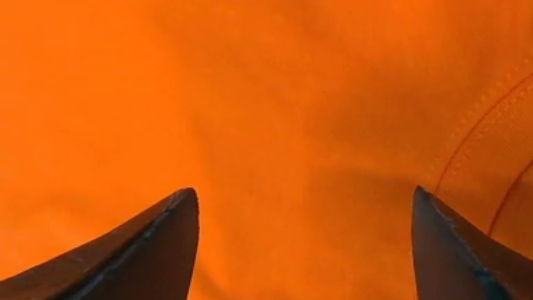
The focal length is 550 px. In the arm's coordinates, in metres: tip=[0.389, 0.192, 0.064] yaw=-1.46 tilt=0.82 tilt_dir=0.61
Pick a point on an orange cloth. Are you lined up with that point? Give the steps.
Orange cloth: at (303, 13)
Spot straight below the gripper: (363, 170)
Error right in the picture: about -0.021 m
Error up in the picture: about 0.052 m
Picture right, in the arm's axes = (cos(yaw), sin(yaw)) = (cos(-1.46), sin(-1.46)) = (0.111, -0.994)
Picture up, in the arm's axes = (-sin(yaw), cos(yaw)) = (0.994, 0.111)
Move = error right * picture right + error up * picture up = -0.021 * (0.111, -0.994) + 0.052 * (0.994, 0.111) = (0.049, 0.027) m
New position = tip + move = (0.389, 0.192) + (0.049, 0.027) = (0.438, 0.219) m
Length of the move = sqrt(0.049^2 + 0.027^2) = 0.056 m
Lined up (within 0.02 m)? 0.056 >= 0.02, so no
